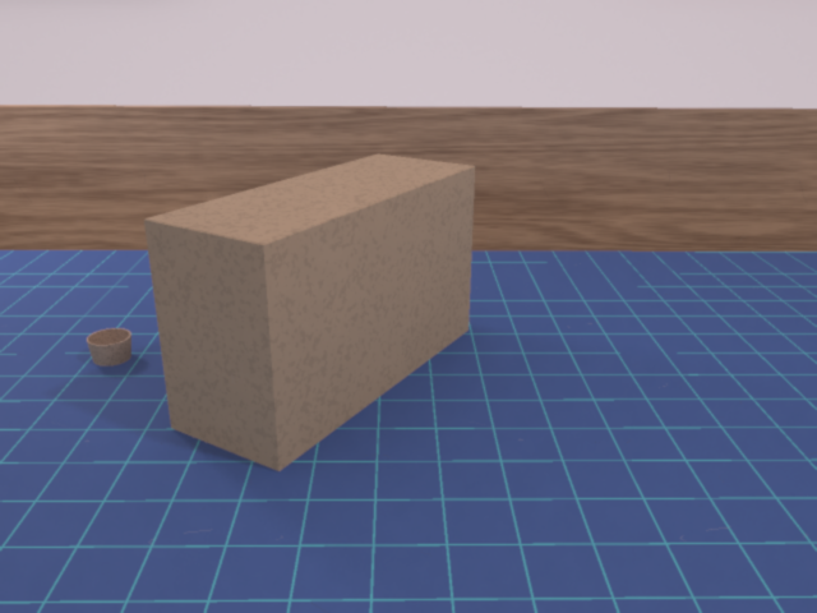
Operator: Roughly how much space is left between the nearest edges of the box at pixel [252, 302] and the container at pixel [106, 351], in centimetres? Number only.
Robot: 11
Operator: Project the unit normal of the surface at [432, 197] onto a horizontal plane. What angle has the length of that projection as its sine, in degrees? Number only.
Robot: 90
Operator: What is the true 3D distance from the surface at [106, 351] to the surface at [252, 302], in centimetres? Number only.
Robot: 22
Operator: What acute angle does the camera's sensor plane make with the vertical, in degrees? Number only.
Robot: 22
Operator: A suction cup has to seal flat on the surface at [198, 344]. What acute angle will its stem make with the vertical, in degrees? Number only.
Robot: 90
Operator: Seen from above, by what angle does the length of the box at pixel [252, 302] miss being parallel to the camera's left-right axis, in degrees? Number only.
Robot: 58
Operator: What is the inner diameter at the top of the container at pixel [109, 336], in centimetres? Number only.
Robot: 3
